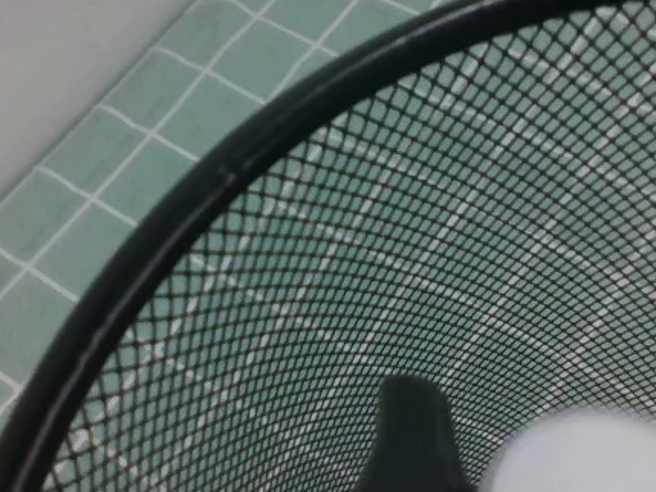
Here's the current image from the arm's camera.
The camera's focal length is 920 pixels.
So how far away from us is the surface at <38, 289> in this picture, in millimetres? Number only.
426
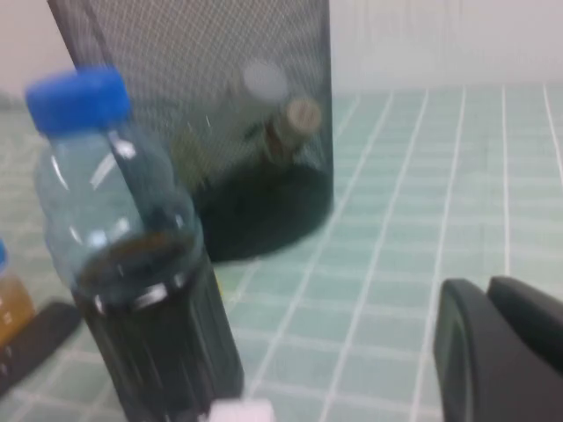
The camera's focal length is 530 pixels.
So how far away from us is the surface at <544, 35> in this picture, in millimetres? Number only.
663
